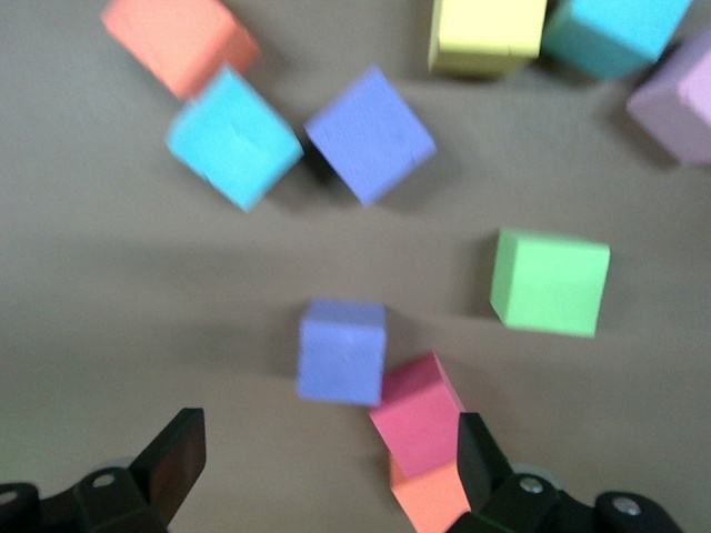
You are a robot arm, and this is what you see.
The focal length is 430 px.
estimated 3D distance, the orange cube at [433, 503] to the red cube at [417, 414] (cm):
7.5
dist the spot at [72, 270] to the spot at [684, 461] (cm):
54.5
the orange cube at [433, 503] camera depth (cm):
32.1
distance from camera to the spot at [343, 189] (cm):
33.6
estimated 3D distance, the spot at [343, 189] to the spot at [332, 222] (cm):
2.8
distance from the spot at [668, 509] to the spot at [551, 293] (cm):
25.5
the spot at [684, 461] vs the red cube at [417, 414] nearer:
red cube at [417, 414]
